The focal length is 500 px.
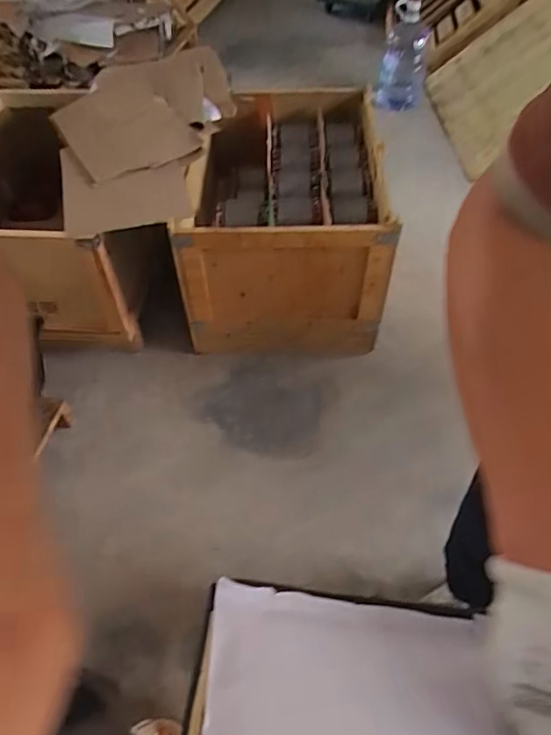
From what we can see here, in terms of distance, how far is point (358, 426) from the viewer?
1672 mm

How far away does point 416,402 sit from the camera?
1684mm

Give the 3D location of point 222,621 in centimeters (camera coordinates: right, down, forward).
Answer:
(-5.1, 24.5, 48.0)

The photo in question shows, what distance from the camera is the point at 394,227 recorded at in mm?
1435

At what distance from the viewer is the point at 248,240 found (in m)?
1.44

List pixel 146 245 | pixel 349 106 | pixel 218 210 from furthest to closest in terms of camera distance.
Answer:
pixel 349 106 > pixel 218 210 > pixel 146 245

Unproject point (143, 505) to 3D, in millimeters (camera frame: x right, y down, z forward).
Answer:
(-381, 399, 1435)

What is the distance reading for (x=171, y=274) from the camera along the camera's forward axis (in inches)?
62.58

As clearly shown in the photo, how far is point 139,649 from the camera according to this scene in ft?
4.09

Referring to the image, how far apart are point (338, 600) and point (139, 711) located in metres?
0.96

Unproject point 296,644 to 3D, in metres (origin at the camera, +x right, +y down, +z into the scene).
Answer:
(0.020, 0.262, 0.471)

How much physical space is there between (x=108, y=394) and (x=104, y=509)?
0.36 meters

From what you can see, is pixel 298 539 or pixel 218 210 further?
pixel 218 210

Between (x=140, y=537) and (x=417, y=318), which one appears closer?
(x=140, y=537)

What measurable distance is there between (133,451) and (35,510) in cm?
31.9

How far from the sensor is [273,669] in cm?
46.1

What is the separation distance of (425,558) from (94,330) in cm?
126.6

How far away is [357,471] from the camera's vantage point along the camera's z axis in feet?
4.84

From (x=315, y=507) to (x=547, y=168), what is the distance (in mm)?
1186

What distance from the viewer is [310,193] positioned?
1.71 metres

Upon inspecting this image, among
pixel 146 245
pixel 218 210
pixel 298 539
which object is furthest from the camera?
pixel 218 210

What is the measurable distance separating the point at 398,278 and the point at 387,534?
39.57 inches

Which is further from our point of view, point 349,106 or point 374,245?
point 349,106
